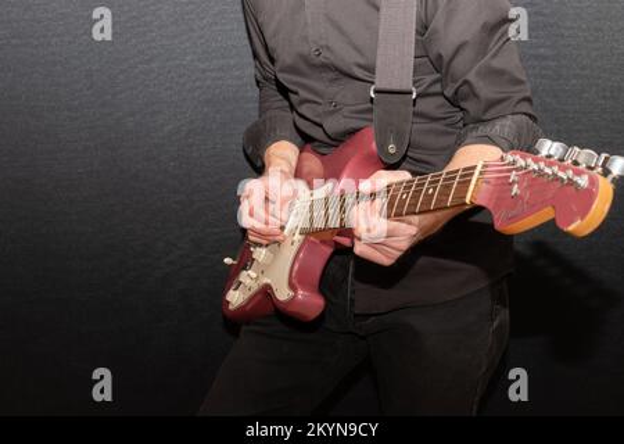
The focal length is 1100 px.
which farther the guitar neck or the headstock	guitar neck
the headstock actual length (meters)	0.21
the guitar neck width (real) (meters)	0.05
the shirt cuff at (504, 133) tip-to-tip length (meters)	0.14
